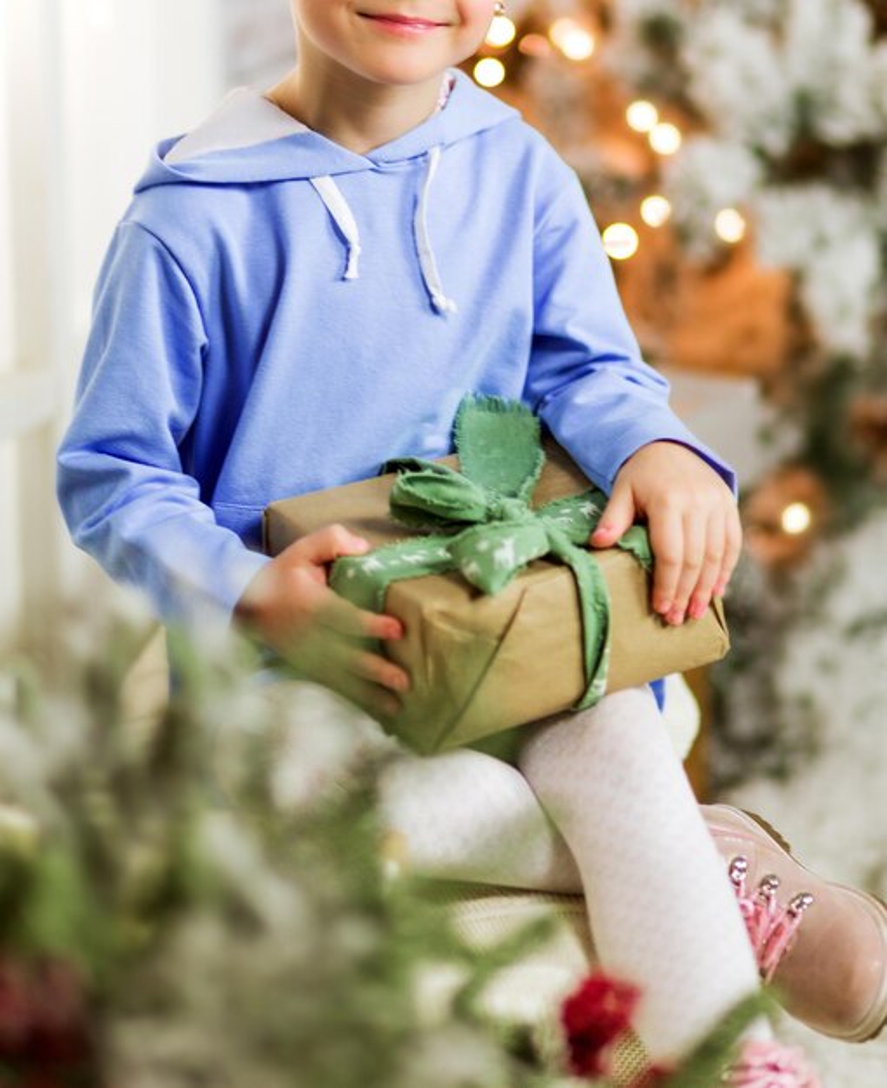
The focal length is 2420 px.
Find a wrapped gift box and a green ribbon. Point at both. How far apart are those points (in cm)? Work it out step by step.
Wrapped gift box: pixel (505, 626), depth ≈ 125.4 cm
Green ribbon: pixel (494, 525), depth ≈ 129.8 cm
Offset across the image ≈ 5.3 cm
Depth offset = 129.8 − 125.4 = 4.4 cm
Distance = √(offset across the image² + depth offset²) = √(5.3² + 4.4²) = 6.9 cm
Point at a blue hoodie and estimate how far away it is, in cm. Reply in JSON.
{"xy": [331, 329], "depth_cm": 145.3}
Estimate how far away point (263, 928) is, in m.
0.876
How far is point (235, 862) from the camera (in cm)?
87.7
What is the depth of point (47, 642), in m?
0.948
